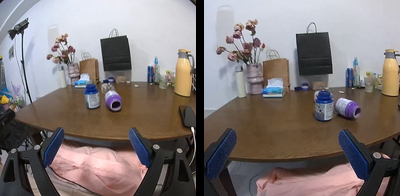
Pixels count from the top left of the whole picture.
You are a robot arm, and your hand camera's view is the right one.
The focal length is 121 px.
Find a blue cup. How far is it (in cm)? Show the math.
Pixel: (324, 105)
Edge pixels: (323, 90), (324, 121)
Size in the image = √((324 - 323)² + (121 - 90)²) = 31 px
Physical size ≈ 10.8 cm
Depth = focal length · physical size / size in the image = 121 · 10.8 / 31 = 42.2 cm
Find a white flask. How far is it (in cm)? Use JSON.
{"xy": [241, 82], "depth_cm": 82.8}
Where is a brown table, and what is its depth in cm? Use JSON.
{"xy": [268, 118], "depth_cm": 46.4}
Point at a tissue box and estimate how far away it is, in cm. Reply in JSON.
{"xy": [274, 90], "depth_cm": 77.5}
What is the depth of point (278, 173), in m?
0.34
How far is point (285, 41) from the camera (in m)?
0.92
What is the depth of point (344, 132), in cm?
9.7
